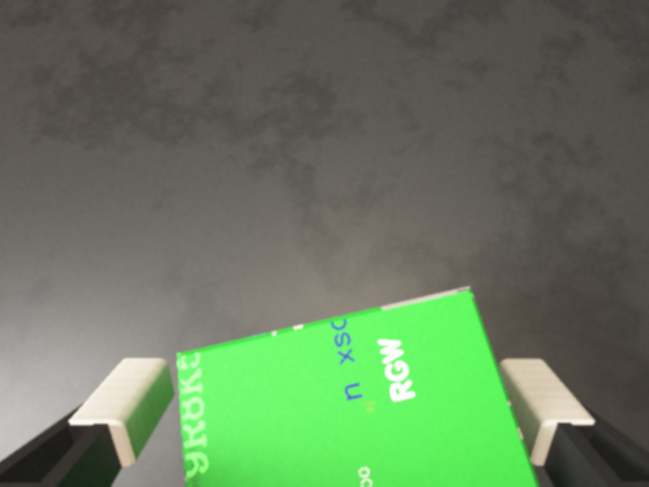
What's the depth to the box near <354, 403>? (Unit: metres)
~0.056 meters
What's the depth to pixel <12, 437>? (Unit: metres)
~0.103 meters
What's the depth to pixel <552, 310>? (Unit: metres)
~0.097 meters
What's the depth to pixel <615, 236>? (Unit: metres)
~0.102 meters
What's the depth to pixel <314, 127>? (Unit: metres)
~0.126 meters
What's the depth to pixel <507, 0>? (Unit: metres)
~0.136 meters
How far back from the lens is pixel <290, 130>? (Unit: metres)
~0.127 meters
